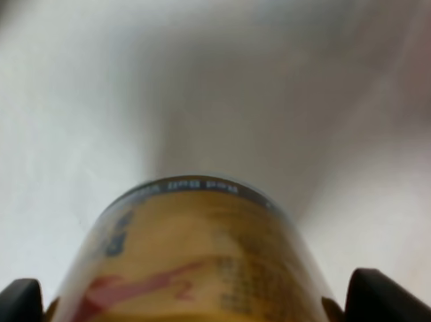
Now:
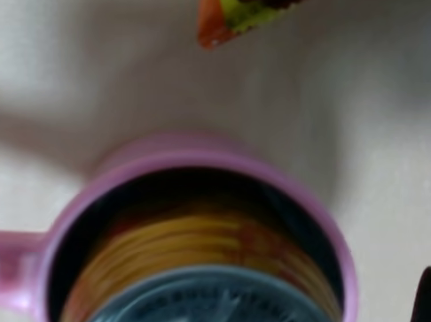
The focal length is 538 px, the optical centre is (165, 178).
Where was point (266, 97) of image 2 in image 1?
out of view
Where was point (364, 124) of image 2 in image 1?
out of view
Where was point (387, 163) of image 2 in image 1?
out of view
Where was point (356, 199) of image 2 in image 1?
out of view
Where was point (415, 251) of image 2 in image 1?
out of view
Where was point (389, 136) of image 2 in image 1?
out of view
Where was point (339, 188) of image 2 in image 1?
out of view
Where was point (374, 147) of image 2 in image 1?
out of view
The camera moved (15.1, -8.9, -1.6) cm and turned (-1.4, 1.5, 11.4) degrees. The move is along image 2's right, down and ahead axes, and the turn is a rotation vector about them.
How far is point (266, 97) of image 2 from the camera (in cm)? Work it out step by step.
Match in image 1: out of view, so can't triangulate
Estimated depth ≈ 18.2 cm
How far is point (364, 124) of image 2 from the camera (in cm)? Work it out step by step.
Match in image 1: out of view, so can't triangulate
Estimated depth ≈ 18.5 cm
